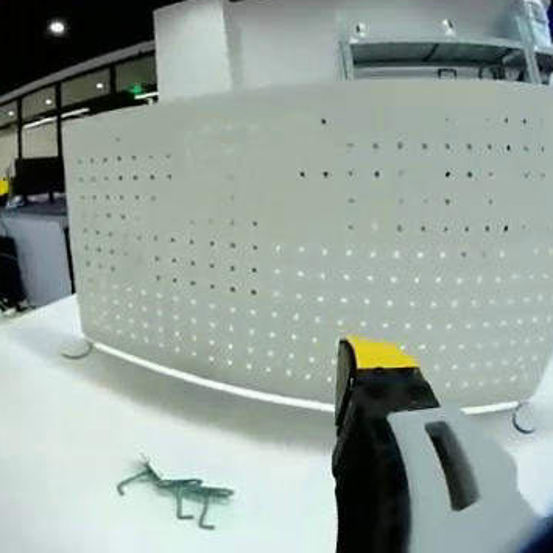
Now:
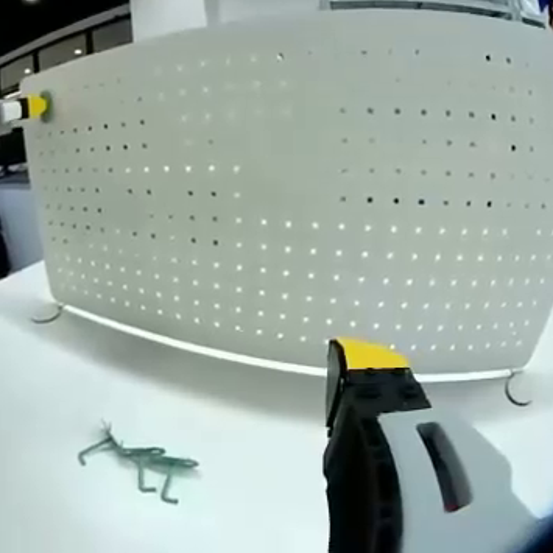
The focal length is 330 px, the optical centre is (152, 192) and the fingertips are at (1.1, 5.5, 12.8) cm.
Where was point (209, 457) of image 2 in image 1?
[244, 487]
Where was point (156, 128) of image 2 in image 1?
[182, 181]
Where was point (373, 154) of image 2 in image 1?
[386, 211]
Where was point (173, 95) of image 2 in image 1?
[198, 150]
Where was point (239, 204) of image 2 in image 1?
[259, 255]
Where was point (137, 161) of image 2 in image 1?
[164, 211]
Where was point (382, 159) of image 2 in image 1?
[395, 215]
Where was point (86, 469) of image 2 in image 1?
[125, 499]
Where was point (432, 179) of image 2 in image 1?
[438, 233]
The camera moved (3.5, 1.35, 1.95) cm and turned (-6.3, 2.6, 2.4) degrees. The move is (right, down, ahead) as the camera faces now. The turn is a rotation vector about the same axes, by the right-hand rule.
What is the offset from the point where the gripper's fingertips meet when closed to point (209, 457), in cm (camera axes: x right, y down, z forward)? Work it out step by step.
Same point in image 1: (244, 487)
Lens distortion: too large to triangulate
Estimated depth ≈ 21.7 cm
Right of the camera ≈ 5.0 cm
Down from the camera ≈ 23.4 cm
From the fingertips = (right, down, depth) - fingertips = (5.0, 23.4, 21.7) - (1.1, 5.5, 12.8) = (3.9, 17.9, 8.9) cm
Would closing now pinch that exact spot? no
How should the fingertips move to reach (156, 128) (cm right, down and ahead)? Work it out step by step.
Same point in image 1: (182, 181)
Lens distortion: small
With the camera's turn undone = (182, 181) rotated by (6.3, -2.6, -2.4) degrees = (166, 144)
Disparity in y = 144 - 128 = 16 px
Pixels from centre = 144 - 192 = -48 px
Depth = (focal length × move down - pixels from centre × move ahead) / disparity = (330 × 1.35 - (-48) × 1.95) / 16 = (445.5 - (-93.6)) / 16 = 539.1 / 16 = 33.7 cm
Right of the camera = (x - centre x) × depth / focal length = (156 - 152) × 33.7 / 330 = 0.4 cm
Down from the camera = (y - centre y) × depth / focal length = (128 - 192) × 33.7 / 330 = -6.5 cm
From the fingertips = (right, down, depth) - fingertips = (0.4, -6.5, 33.7) - (1.1, 5.5, 12.8) = (-0.7, -12.0, 20.9) cm
Would closing now pinch that exact spot? no
